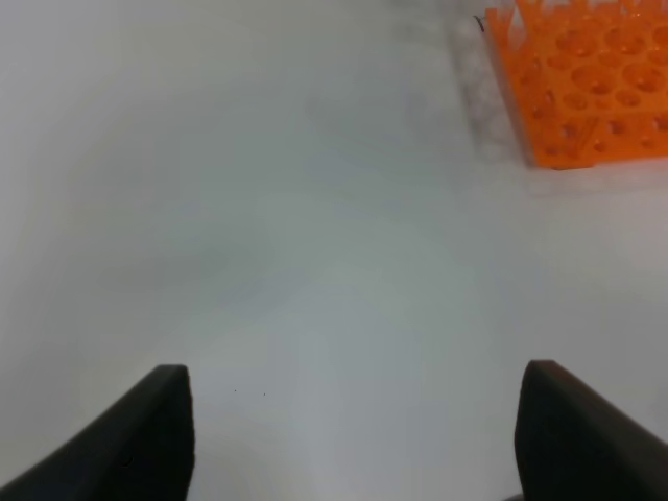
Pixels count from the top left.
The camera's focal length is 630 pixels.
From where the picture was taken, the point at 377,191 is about four hundred forty-four millimetres away.
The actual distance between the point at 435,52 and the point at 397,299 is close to two hundred fifty-seven millimetres.
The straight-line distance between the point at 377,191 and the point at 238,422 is one hundred eighty-eight millimetres.
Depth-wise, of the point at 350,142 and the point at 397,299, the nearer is the point at 397,299.
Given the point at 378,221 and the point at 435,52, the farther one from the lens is the point at 435,52.
